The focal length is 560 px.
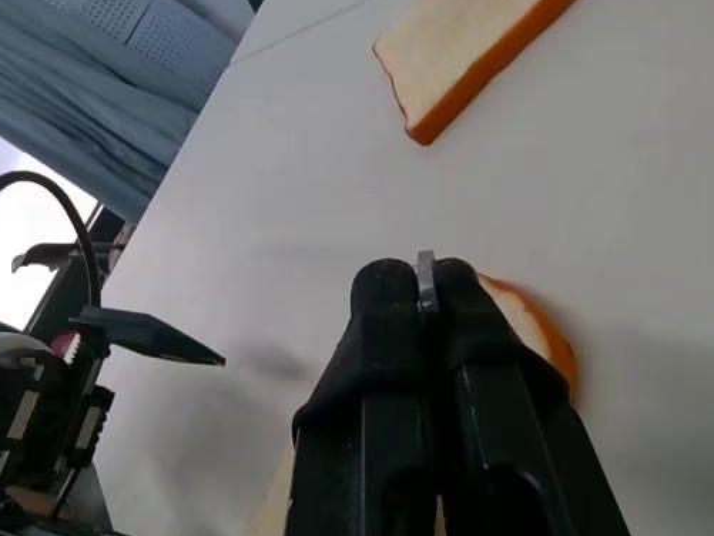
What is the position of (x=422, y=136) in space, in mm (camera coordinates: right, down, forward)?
(30, -61, 257)

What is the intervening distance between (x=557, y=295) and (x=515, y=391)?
0.118m

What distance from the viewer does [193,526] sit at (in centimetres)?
27.5

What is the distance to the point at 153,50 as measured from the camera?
1.336 m

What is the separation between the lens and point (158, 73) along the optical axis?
133.4 cm

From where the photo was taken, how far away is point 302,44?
0.479 metres

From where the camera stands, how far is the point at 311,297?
283mm

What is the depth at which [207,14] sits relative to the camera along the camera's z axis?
1.425m

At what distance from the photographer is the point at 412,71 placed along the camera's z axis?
0.912 ft

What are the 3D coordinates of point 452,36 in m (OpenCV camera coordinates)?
(0.046, -0.111, 0.264)

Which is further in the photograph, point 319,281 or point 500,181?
point 319,281

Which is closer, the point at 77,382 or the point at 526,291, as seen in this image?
the point at 526,291

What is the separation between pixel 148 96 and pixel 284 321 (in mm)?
1186

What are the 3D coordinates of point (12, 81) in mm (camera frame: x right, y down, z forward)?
(-740, -399, 1183)

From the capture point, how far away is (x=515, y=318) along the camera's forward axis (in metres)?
0.164

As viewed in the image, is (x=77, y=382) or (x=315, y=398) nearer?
(x=315, y=398)

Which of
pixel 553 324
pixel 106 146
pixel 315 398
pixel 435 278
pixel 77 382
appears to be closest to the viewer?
pixel 315 398

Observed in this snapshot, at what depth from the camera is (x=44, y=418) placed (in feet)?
0.774

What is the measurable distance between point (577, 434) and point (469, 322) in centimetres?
1.9

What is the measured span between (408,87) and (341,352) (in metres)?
0.225

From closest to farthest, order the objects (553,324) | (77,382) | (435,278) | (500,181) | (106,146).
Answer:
(435,278) < (553,324) < (500,181) < (77,382) < (106,146)

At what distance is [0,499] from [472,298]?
21.6cm

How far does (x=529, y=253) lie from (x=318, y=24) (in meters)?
0.355
